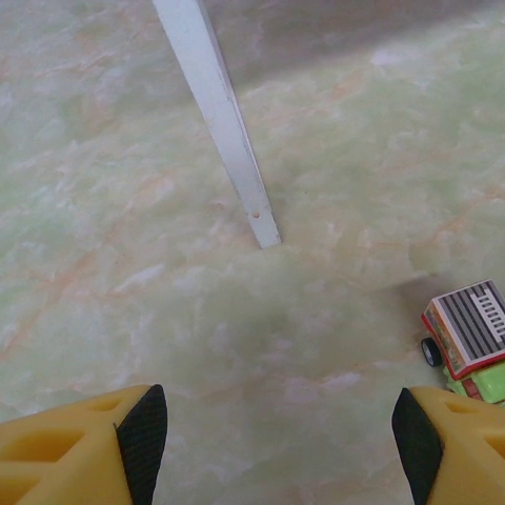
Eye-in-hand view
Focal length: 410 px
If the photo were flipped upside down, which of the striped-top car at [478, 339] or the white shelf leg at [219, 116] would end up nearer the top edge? The striped-top car.
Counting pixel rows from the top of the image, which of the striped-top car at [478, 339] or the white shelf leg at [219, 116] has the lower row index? The white shelf leg.
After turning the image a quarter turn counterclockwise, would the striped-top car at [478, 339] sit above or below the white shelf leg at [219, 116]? Above.
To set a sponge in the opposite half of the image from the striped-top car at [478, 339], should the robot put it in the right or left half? Left.
